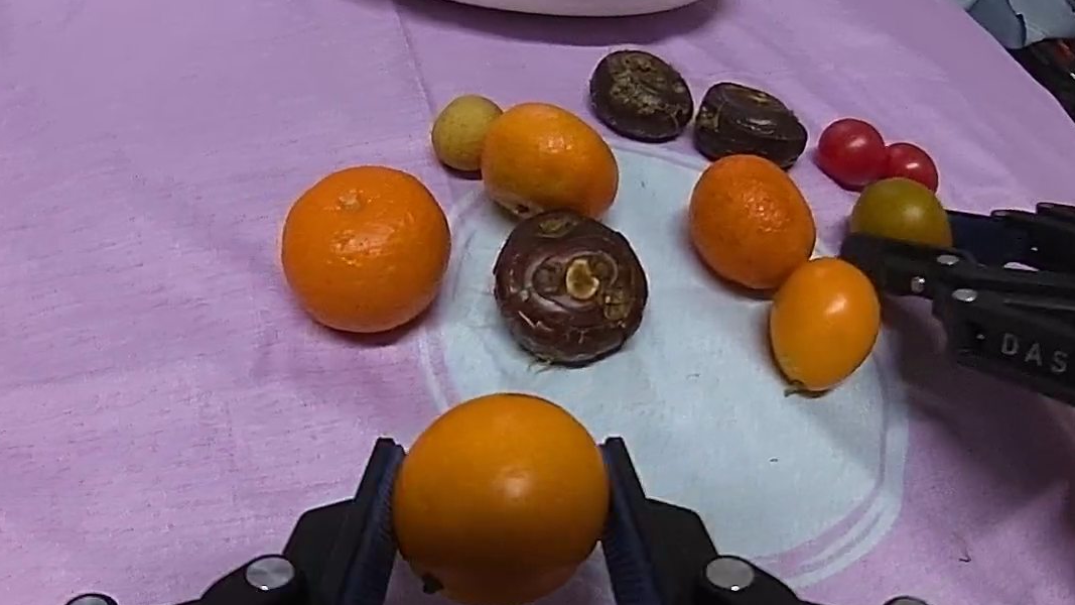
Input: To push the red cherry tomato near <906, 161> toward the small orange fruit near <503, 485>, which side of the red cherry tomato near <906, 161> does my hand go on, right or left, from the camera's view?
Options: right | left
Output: right
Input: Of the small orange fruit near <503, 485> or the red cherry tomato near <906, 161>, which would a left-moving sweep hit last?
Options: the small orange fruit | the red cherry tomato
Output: the small orange fruit
